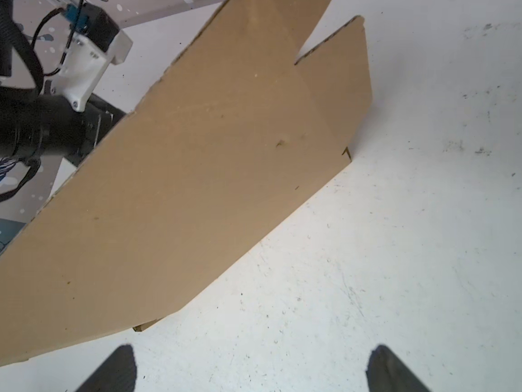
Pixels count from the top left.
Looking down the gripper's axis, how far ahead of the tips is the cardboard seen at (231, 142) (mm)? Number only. 131
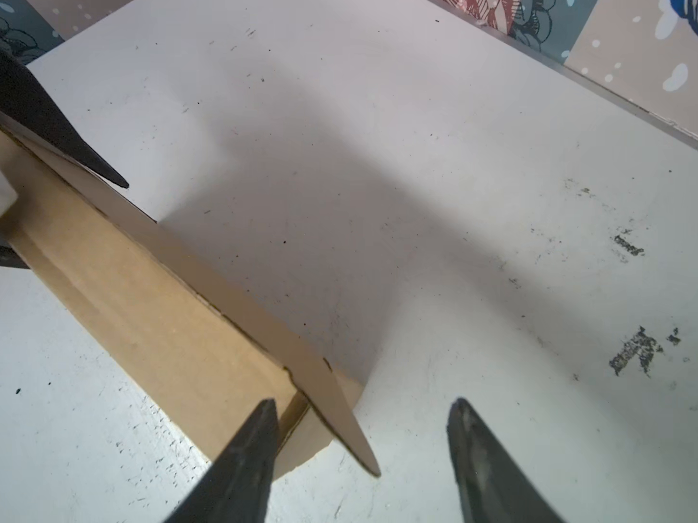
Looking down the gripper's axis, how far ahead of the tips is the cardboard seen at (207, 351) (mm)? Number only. 37
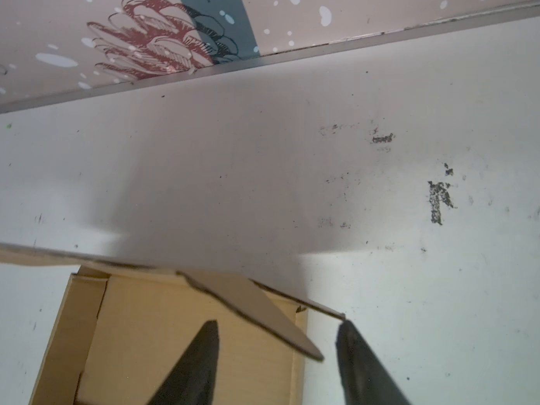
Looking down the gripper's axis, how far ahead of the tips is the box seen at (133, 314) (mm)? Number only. 168
